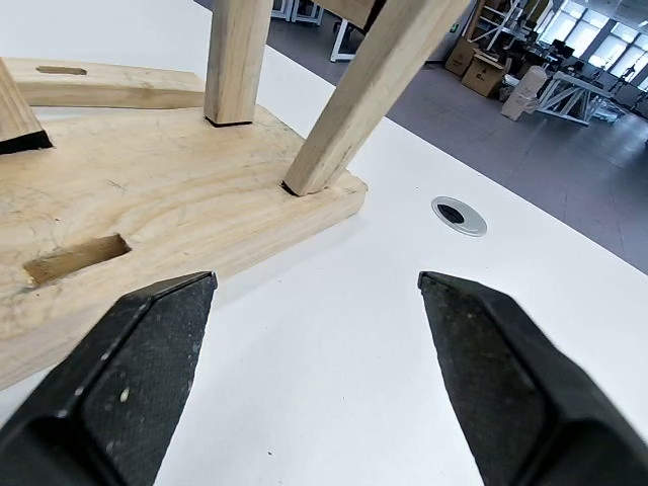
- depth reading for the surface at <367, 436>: 141mm
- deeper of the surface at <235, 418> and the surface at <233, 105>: the surface at <233, 105>
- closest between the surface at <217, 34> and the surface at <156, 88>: the surface at <217, 34>
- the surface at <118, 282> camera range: 125mm
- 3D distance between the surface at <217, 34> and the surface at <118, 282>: 168mm
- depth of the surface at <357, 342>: 172mm
